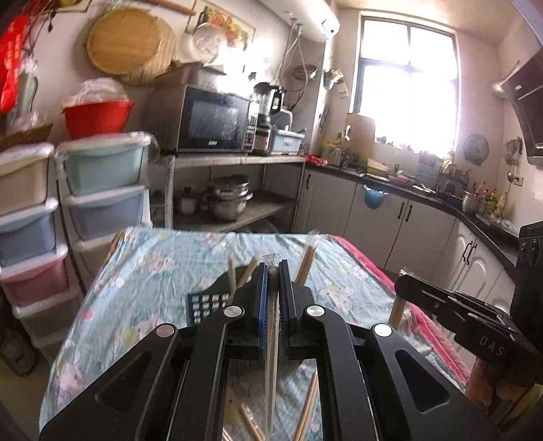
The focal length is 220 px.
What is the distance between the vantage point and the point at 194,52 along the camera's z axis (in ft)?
2.844

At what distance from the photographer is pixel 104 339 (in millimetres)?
244

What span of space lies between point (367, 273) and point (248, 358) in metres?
0.611

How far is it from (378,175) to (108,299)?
1.810 metres

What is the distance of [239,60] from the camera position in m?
1.163

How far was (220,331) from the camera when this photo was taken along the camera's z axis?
0.066m

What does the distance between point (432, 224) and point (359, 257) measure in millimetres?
1014

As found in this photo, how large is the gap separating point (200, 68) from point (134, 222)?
0.631 m

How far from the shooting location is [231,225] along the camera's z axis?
110.1 centimetres

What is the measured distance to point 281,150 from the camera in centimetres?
140.4

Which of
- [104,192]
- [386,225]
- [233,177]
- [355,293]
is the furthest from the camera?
[386,225]

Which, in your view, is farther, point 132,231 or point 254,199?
point 254,199

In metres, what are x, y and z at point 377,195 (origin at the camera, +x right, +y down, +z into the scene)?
(0.713, -0.164, 1.329)

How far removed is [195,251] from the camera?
1.865 ft

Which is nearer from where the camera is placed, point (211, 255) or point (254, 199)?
point (211, 255)

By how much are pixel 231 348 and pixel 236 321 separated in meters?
0.010

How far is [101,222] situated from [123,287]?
1.082ft

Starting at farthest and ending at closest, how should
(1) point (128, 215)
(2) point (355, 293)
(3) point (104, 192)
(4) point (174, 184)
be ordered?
(4) point (174, 184) → (1) point (128, 215) → (3) point (104, 192) → (2) point (355, 293)

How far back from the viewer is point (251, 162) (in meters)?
1.057

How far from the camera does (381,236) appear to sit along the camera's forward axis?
145.7 centimetres

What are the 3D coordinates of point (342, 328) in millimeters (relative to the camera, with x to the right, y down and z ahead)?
(25, 38, 68)

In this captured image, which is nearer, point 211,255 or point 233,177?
point 211,255

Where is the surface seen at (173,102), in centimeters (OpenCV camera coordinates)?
(-36.7, -44.4, 66.3)
